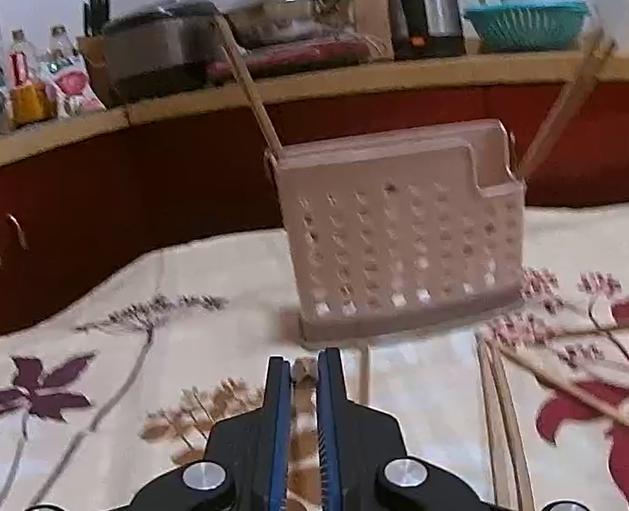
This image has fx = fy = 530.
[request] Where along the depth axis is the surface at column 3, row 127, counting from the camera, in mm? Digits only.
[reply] 1181
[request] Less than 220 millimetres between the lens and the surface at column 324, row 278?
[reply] no
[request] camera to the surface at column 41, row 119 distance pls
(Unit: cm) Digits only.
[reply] 120.4
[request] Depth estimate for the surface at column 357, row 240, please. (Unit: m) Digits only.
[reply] 0.369
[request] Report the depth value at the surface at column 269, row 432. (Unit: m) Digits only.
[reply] 0.097
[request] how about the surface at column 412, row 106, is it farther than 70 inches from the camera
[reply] no
